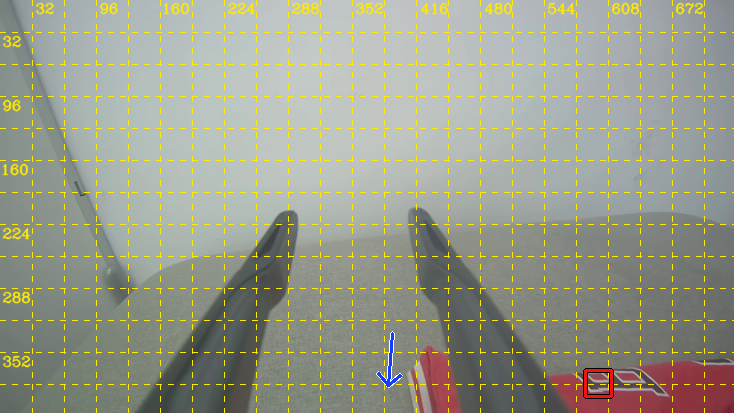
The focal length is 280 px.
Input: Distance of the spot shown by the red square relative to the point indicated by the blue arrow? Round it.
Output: around 0.19 metres
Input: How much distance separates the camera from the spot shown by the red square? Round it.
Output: around 0.24 metres
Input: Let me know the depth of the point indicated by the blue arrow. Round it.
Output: around 0.26 metres
